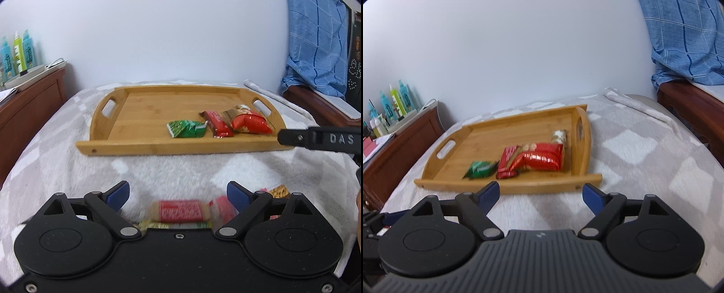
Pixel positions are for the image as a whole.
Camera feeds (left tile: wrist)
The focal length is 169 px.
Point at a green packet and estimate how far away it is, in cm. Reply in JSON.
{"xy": [186, 129], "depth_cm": 25.5}
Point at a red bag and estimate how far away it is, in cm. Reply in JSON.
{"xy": [250, 124], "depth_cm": 26.9}
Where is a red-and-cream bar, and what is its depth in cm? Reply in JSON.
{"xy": [180, 210], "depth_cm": 17.6}
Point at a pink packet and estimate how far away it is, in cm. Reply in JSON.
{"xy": [222, 207], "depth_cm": 17.7}
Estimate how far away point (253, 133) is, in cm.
28.6
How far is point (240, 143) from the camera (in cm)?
24.3
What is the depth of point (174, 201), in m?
0.19
